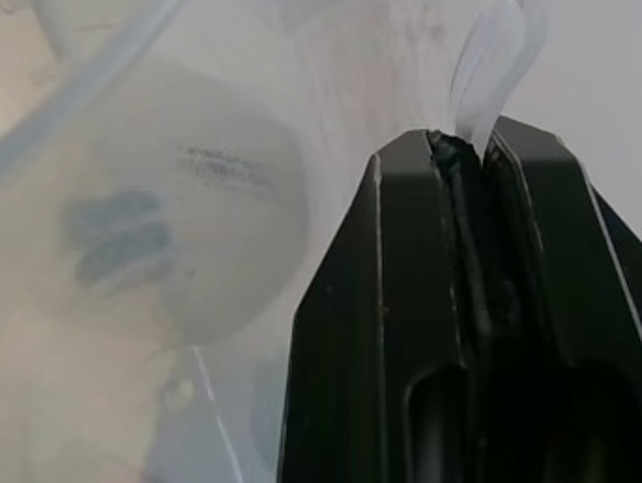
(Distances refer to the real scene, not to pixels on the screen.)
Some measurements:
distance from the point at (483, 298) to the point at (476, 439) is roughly one centimetre
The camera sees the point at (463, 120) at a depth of eight centimetres.
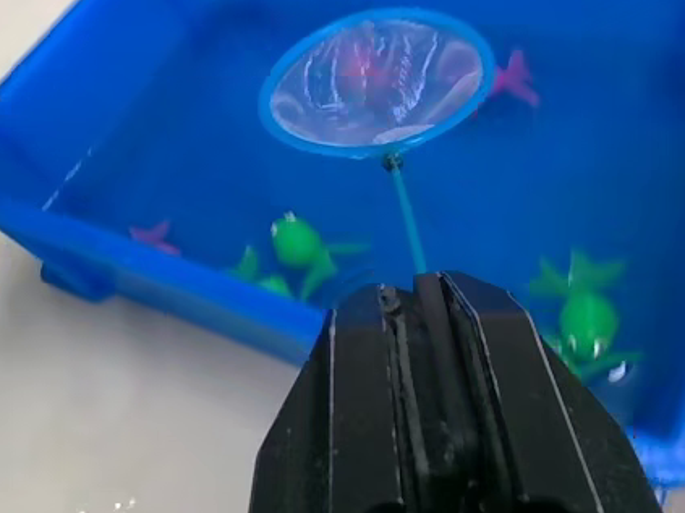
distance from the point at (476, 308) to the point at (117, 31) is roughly twenty-seven centimetres
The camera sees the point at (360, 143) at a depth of twenty centimetres.
